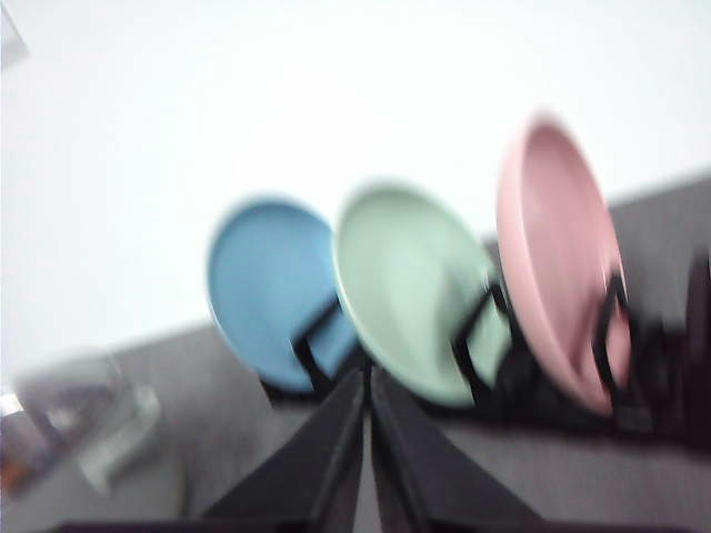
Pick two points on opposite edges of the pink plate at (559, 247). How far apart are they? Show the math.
Physical size ≈ 19.4 cm
Opposite edges: (533, 121), (590, 408)
Size in the image = sqrt((590 - 533)^2 + (408 - 121)^2) = 293 px
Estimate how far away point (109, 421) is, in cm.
36.2
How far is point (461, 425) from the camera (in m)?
0.415
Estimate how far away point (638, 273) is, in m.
0.524
